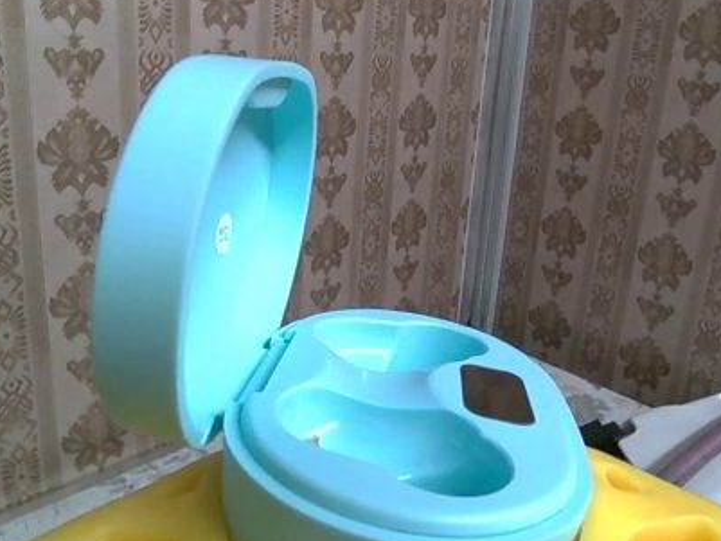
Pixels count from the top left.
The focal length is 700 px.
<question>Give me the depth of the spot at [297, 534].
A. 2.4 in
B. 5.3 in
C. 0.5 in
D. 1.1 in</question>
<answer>A</answer>
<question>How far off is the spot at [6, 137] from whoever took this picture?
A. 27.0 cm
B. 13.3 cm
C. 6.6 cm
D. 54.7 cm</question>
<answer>D</answer>
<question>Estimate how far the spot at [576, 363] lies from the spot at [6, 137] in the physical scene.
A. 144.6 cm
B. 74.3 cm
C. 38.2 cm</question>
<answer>B</answer>
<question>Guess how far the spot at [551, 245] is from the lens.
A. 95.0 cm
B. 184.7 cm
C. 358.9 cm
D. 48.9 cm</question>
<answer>A</answer>
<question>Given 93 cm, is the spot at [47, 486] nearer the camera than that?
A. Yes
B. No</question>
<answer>A</answer>
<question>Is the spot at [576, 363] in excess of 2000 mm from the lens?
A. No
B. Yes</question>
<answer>A</answer>
